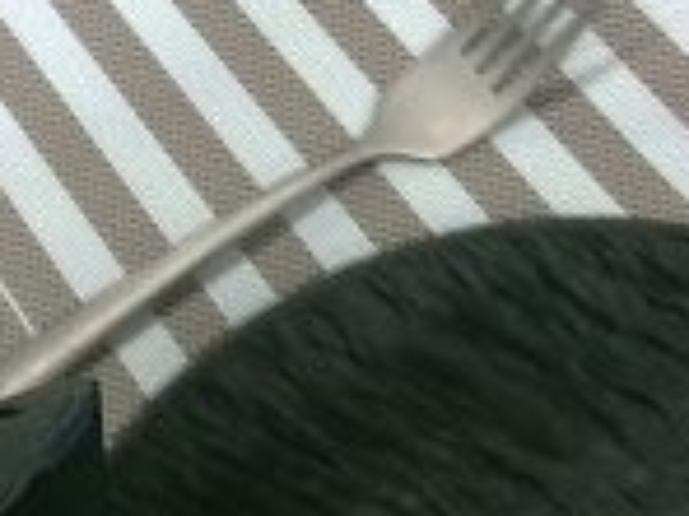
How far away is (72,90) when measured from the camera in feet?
0.765

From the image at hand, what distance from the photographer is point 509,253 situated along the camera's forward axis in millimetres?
184

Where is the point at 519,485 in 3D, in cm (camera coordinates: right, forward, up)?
(3.2, 17.8, -4.1)

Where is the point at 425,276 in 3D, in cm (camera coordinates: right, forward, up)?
(1.5, 18.5, -0.4)

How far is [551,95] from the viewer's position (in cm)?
22.1

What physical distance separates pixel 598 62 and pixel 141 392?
0.394ft

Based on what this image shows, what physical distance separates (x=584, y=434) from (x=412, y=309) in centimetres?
3.9

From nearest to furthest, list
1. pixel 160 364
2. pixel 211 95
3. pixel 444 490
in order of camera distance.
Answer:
pixel 444 490 < pixel 160 364 < pixel 211 95

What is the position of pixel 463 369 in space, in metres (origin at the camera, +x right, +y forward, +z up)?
(0.022, 0.183, -0.021)

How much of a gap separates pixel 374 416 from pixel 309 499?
0.019 m

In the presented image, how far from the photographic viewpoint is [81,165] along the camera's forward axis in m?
0.226

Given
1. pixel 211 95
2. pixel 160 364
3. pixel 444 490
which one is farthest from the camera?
pixel 211 95

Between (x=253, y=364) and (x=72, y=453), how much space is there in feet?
0.296

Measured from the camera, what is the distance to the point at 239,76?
0.230m

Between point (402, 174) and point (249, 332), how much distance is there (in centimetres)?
5.6

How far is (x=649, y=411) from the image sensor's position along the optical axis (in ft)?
0.587

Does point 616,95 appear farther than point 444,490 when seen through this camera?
Yes

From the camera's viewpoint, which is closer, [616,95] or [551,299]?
[551,299]

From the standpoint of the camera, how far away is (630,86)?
0.220 metres

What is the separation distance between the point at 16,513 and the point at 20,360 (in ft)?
0.439

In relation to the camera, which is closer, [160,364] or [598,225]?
[598,225]

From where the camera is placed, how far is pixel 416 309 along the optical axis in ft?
0.604

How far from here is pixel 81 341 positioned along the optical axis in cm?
20.8
